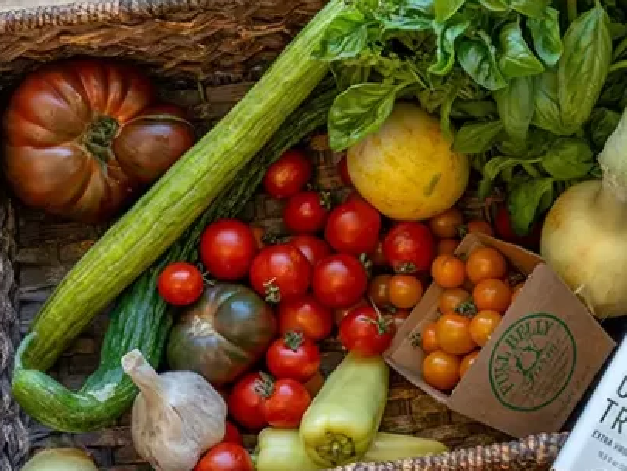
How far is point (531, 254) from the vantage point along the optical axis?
101 cm

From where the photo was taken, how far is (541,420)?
38.7 inches

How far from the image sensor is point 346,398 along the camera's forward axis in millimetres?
1009

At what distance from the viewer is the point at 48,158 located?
107 cm

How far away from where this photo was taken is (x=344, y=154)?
1.10 metres

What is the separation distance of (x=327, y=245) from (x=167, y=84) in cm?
23

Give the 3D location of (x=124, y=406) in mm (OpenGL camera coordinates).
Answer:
(-167, -151, -1038)

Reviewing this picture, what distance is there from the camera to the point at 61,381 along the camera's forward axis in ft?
3.64

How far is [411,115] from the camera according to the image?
1006mm

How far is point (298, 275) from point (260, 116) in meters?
0.15

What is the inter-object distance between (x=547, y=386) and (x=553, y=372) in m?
0.01

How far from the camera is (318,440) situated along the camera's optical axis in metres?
0.99

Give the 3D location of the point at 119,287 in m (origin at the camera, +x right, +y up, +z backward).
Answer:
(-0.18, -0.05, -1.06)

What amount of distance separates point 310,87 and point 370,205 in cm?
13

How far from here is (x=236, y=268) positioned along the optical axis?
42.2 inches

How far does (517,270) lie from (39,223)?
469mm

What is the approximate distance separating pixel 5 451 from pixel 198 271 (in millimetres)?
231

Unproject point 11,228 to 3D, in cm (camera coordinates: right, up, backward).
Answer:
(-29, 1, -112)
